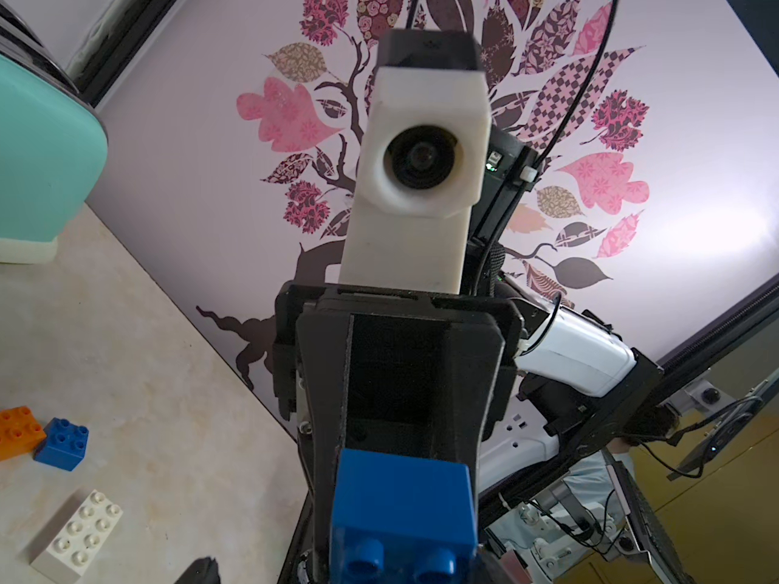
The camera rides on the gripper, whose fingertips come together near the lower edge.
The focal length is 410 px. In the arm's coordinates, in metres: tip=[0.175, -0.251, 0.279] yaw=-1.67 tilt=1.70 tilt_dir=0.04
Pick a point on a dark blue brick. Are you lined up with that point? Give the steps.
Dark blue brick: at (62, 449)
Spot straight below the gripper: (339, 580)
Gap right in the image: about -0.096 m
Gap up in the image: about 0.233 m
Image right, in the arm's axes = (cos(yaw), sin(yaw)) = (cos(-1.67), sin(-1.67)) = (-0.099, -0.995)
Image up, in the arm's axes = (-sin(yaw), cos(yaw)) = (0.995, -0.099)
Move = gap right * image right + gap up * image up = -0.096 * (-0.099, -0.995) + 0.233 * (0.995, -0.099) = (0.241, 0.072) m
New position = tip + move = (0.175, -0.251) + (0.241, 0.072) = (0.416, -0.179) m
Length of the move = sqrt(0.241^2 + 0.072^2) = 0.252 m
Lined up (within 0.02 m)? 0.252 >= 0.02, so no
